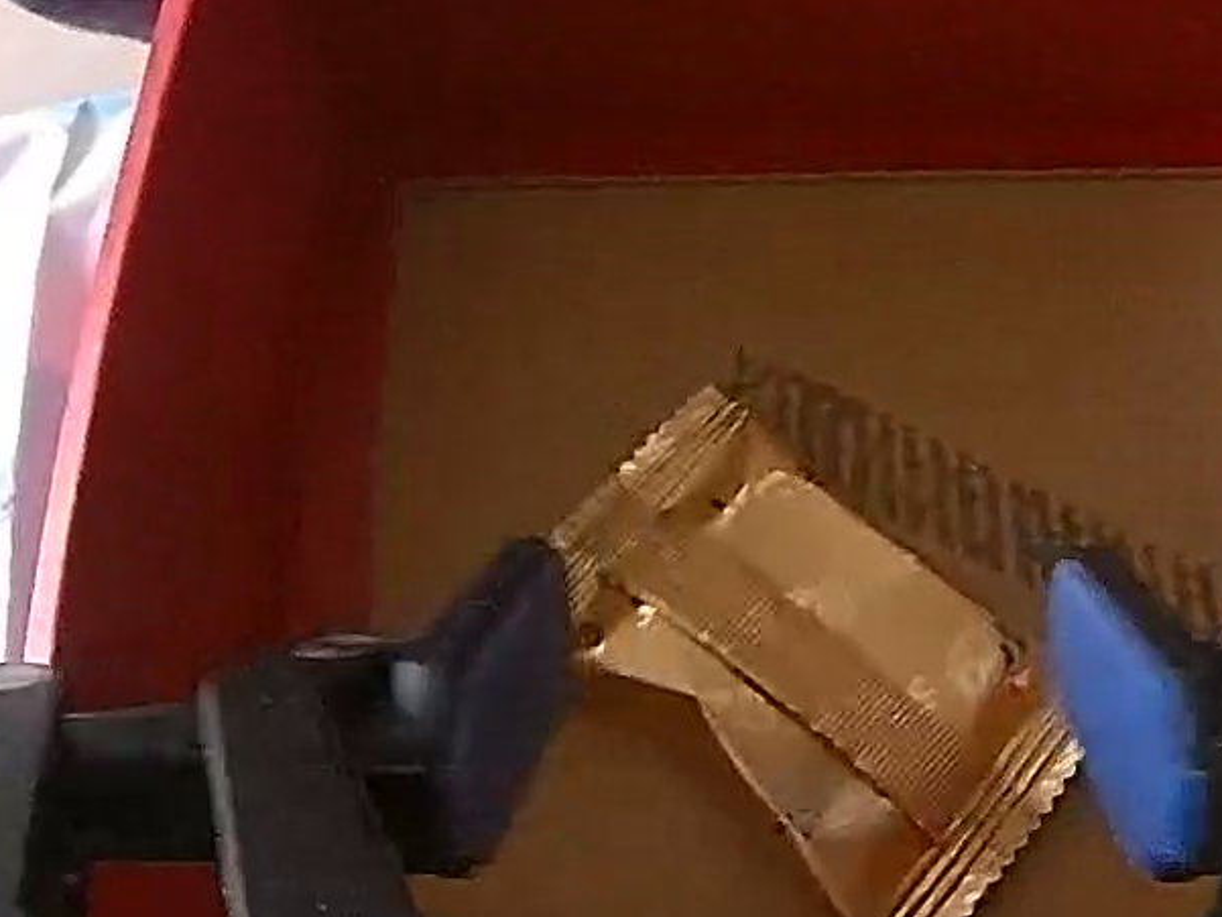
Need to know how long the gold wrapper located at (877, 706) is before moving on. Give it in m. 0.076
